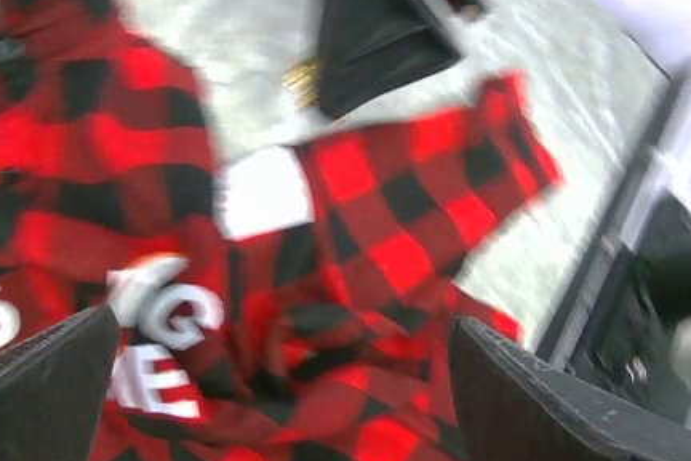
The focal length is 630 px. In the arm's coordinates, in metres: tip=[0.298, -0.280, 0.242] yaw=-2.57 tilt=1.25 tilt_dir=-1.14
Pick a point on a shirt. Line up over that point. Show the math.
Shirt: at (7, 172)
Where the gripper would land: (160, 394)
Offset right in the picture ≈ -0.083 m
Offset up in the picture ≈ 0.114 m
Picture right, in the arm's axes = (cos(yaw), sin(yaw)) = (cos(-2.57), sin(-2.57)) = (-0.841, -0.541)
Picture up, in the arm's axes = (-sin(yaw), cos(yaw)) = (0.541, -0.841)
Move = offset right × picture right + offset up × picture up = -0.083 × (-0.841, -0.541) + 0.114 × (0.541, -0.841) = (0.131, -0.051) m
Goal = tip + move = (0.298, -0.280) + (0.131, -0.051) = (0.429, -0.331) m
Distance to move = √(0.131² + (-0.051)²) = 0.141 m
Lined up to begin with (within 0.02 m)? 0.141 ≥ 0.02, so no
